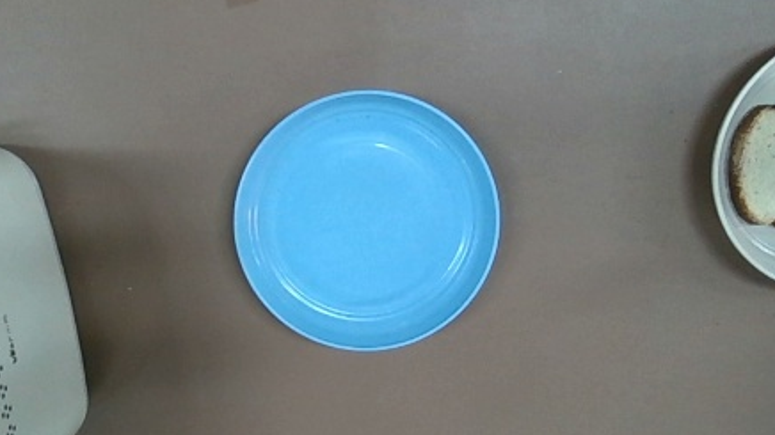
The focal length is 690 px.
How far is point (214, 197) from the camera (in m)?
0.539
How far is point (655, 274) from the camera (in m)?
0.541
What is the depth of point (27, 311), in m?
0.458
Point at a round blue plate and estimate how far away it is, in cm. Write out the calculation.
Position in the image: (368, 210)
Endpoints: (235, 220), (498, 220)
Apparent size = 498 − 235 = 263 px
Actual size ≈ 19.8 cm
Depth = focal length × actual size ÷ apparent size = 690 × 19.8 ÷ 263 = 51.9 cm
